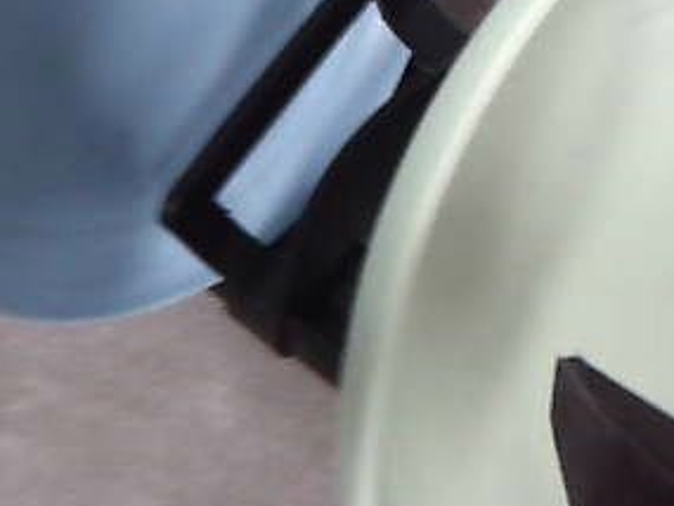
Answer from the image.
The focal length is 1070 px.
Question: camera to the surface at column 424, row 43 distance pls
Answer: 334 millimeters

Question: What's the spatial distance between the surface at column 504, row 91 and the surface at column 270, row 438?
Answer: 188 millimeters

Question: Tell me how far it is between the surface at column 332, row 178 and the surface at column 258, row 34.
Answer: 51 millimeters

